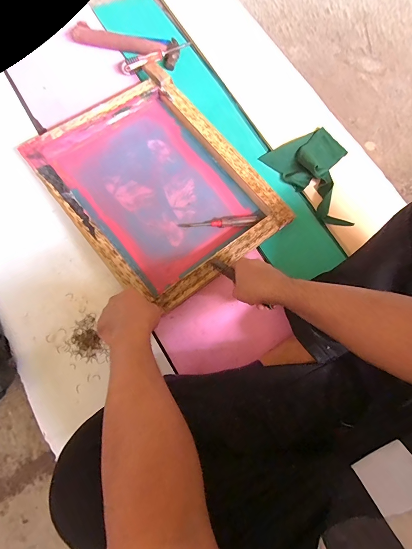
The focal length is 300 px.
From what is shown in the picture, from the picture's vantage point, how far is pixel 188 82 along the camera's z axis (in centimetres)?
73.6

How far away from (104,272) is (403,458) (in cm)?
54.6

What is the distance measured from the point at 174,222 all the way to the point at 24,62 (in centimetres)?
53.3

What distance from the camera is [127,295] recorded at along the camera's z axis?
1.609ft

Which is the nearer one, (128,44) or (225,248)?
(225,248)

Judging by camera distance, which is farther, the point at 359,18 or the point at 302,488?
the point at 359,18

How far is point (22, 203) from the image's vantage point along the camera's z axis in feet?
2.07

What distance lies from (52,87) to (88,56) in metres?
0.12

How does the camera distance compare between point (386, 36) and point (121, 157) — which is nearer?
point (121, 157)

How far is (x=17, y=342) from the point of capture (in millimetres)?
556

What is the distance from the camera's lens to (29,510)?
0.50 m

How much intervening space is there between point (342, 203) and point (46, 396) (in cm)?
77.2

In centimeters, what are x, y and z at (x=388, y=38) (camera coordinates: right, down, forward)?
(49.5, -64.1, 81.9)

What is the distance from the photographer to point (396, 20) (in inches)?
32.75

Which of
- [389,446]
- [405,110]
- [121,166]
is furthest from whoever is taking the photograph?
[405,110]

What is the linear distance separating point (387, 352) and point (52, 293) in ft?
1.86

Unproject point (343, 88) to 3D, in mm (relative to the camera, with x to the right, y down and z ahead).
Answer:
(355, -481, 779)

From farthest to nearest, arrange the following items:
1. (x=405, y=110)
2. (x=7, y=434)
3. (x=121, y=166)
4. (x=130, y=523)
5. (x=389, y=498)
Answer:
(x=405, y=110), (x=121, y=166), (x=7, y=434), (x=389, y=498), (x=130, y=523)

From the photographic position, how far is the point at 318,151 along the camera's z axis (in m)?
0.70

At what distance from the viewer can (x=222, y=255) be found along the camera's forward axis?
1.984 ft

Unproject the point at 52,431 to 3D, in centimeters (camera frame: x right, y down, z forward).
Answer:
(-26.8, 27.4, 52.5)

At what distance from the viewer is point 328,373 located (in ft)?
1.54

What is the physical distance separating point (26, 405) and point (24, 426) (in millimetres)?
35
